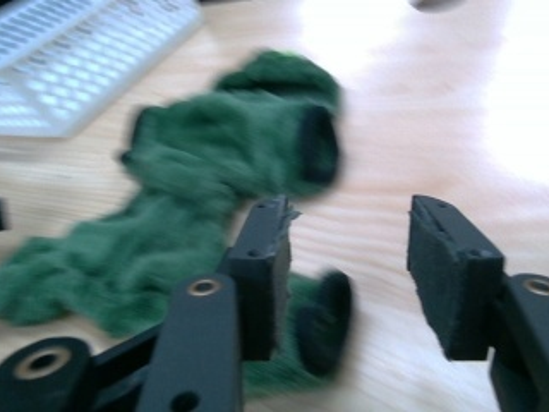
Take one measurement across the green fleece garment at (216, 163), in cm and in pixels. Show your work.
True span ≈ 25.4 cm
Opposite edges: (17, 323), (327, 74)
Apparent span = sqrt((327 - 17)^2 + (323 - 74)^2) = 398 px
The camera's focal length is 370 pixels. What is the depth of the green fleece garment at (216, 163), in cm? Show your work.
Distance from the camera = focal length * true span / apparent span = 370 * 25.4 / 398 = 23.6 cm
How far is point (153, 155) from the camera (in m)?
0.25
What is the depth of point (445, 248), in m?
0.08
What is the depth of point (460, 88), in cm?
26.8
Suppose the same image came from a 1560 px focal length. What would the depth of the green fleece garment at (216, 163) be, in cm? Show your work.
Distance from the camera = focal length * true span / apparent span = 1560 * 25.4 / 398 = 99.6 cm
